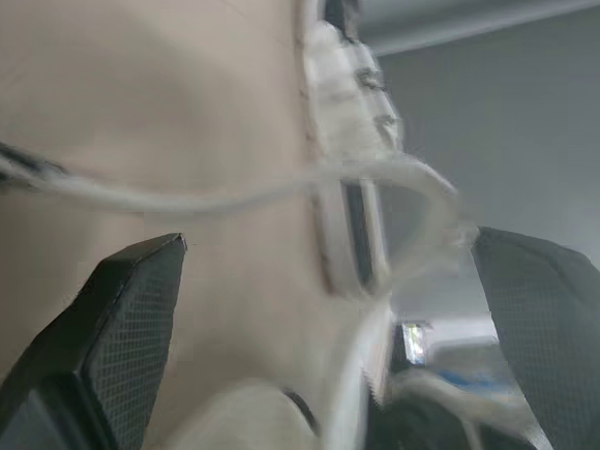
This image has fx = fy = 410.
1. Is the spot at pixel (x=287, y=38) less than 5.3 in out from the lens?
Nope
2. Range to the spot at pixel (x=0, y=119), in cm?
8.2 cm
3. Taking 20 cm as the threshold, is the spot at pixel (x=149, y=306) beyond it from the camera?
Nope
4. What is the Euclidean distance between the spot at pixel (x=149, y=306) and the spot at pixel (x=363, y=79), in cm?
28.7 cm
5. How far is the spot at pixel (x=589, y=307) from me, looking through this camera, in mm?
66 mm
